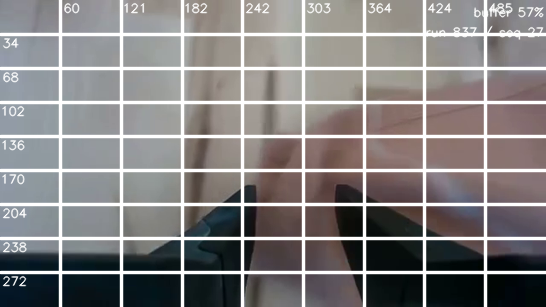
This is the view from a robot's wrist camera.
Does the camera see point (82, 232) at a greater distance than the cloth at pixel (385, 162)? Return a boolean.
False
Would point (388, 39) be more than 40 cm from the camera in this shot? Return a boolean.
False
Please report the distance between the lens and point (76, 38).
13 cm.
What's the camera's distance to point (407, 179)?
14 cm.
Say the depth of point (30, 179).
12 cm.
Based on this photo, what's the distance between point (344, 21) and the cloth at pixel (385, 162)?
8 cm.
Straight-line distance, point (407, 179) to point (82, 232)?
15 cm.
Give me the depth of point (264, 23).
15 cm.
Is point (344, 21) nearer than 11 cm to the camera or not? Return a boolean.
False
